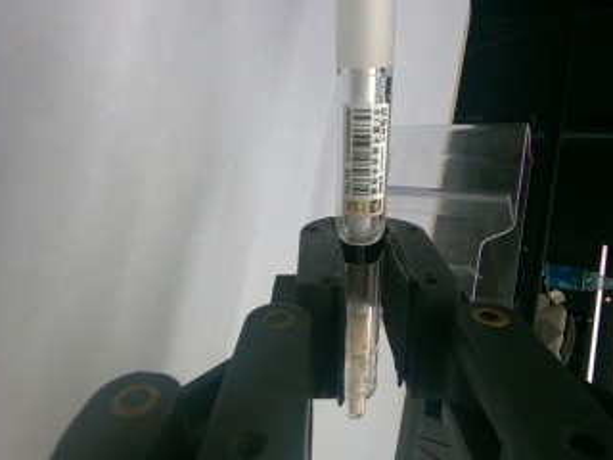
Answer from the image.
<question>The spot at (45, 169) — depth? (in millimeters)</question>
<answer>Approx. 112 mm.</answer>
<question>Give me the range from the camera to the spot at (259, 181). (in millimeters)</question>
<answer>Approx. 190 mm.</answer>
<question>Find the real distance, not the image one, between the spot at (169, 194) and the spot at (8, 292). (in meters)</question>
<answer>Approx. 0.056 m.</answer>
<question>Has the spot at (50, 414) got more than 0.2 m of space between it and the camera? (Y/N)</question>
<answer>N.</answer>
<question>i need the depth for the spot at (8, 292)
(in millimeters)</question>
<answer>Approx. 108 mm.</answer>
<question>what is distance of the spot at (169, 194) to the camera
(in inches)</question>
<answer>Approx. 5.8 in.</answer>
